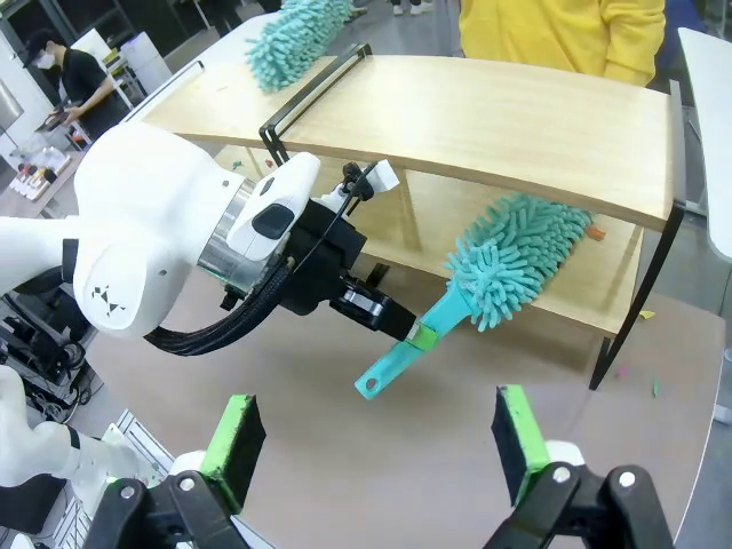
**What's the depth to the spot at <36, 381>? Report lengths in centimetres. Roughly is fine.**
170 cm

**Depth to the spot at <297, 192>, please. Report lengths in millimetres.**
274 mm

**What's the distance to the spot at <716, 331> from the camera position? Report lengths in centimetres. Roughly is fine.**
48 cm

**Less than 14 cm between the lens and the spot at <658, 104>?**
no

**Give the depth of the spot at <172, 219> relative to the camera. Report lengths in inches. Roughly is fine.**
11 in

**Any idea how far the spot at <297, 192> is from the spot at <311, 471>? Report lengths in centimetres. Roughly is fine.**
44 cm

